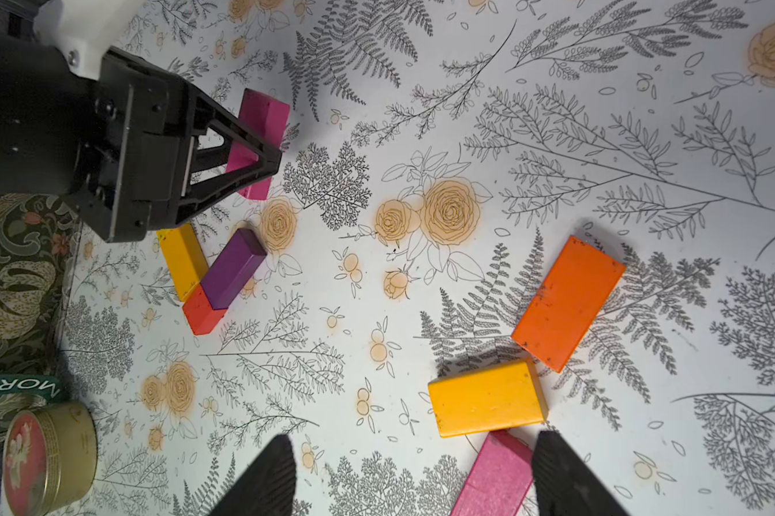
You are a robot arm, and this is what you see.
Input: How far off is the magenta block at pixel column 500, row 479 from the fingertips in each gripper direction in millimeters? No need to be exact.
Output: right 46 millimeters, then down 111 millimeters, then forward 67 millimeters
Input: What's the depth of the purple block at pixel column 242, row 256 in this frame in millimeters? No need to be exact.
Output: 306 millimeters
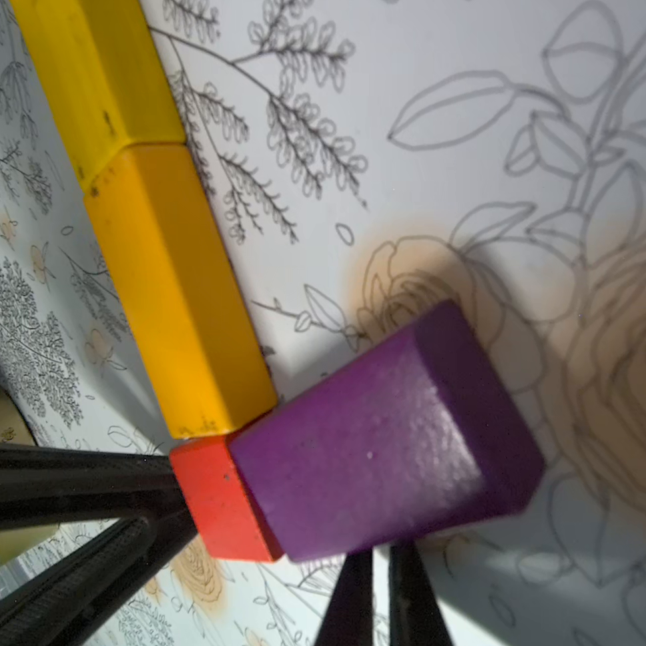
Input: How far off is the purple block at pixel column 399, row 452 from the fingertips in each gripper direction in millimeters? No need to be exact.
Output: right 3 millimeters, then up 38 millimeters, then back 10 millimeters
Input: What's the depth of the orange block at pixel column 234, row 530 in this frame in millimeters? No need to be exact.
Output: 104 millimeters
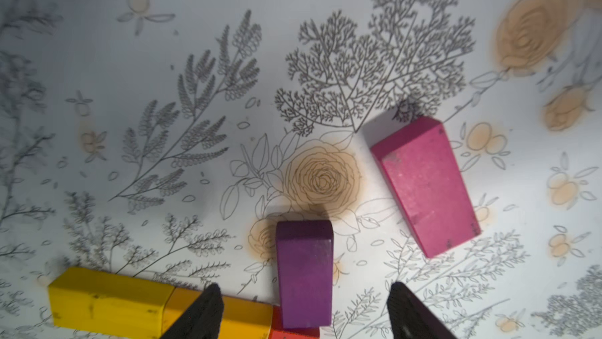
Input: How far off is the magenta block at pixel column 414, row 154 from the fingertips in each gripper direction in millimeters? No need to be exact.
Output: right 46 millimeters, then up 49 millimeters, then forward 24 millimeters
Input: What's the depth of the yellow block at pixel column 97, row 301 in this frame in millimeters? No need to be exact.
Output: 122 millimeters
